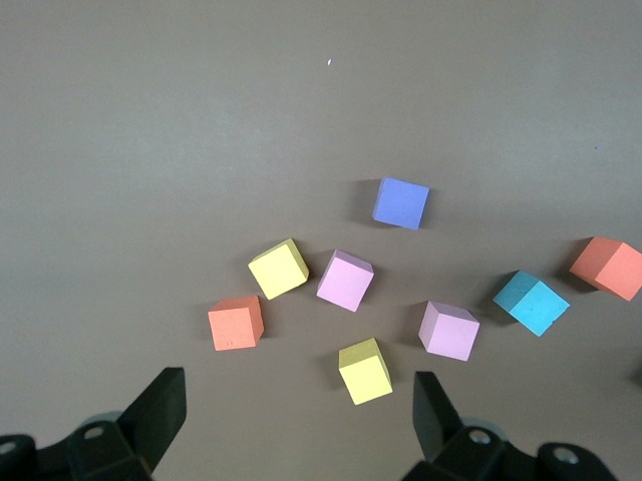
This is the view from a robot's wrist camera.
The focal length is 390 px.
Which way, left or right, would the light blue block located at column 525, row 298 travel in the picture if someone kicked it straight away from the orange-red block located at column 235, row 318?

right

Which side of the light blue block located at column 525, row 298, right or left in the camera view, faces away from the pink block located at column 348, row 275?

right

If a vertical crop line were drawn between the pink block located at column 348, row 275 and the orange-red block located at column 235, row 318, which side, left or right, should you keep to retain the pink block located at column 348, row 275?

right

